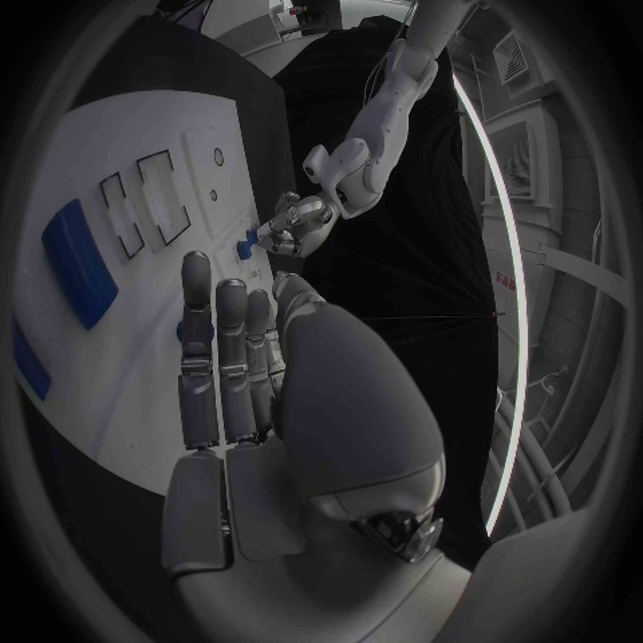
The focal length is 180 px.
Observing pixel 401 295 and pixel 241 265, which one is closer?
pixel 241 265

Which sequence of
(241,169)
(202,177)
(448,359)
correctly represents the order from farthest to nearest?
(448,359)
(241,169)
(202,177)

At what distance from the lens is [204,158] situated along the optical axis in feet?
0.528

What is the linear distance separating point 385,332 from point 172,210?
0.996 m

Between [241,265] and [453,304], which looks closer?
[241,265]

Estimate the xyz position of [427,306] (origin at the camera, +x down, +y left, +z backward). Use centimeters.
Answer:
(-6.7, -62.5, -89.7)

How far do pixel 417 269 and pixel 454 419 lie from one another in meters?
0.656

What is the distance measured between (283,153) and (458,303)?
107.2 centimetres

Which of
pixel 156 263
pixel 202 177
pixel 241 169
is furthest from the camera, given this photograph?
pixel 241 169

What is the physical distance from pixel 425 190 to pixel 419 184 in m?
0.044

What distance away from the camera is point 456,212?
84.0 cm

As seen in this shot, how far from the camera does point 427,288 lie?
2.902ft

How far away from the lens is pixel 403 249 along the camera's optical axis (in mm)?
876

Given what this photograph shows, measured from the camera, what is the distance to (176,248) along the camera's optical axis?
0.484 feet

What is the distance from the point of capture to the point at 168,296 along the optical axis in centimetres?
14.1

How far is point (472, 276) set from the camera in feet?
2.785

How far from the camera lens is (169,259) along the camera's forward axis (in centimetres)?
14.0

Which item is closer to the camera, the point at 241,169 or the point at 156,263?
the point at 156,263

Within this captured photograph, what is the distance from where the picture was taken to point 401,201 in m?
0.848

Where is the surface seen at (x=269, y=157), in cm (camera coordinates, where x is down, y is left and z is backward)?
(-33.9, 11.9, -38.8)

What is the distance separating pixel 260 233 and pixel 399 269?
32.05 inches

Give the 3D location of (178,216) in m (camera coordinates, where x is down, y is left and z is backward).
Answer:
(-0.079, 0.128, -0.130)

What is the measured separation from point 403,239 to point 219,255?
3.062 feet
